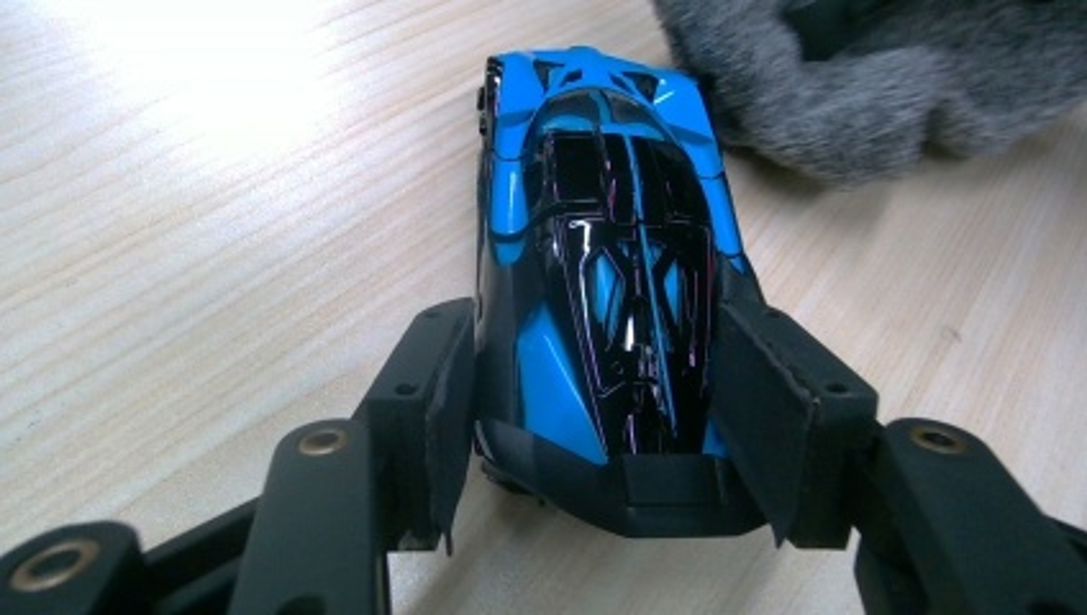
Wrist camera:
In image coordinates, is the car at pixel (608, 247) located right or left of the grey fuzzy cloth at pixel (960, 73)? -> Left
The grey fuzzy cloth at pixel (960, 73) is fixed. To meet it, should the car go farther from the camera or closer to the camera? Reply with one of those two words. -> Farther
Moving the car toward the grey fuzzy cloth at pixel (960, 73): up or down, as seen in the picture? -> Up
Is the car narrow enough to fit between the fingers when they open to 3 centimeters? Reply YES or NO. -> NO
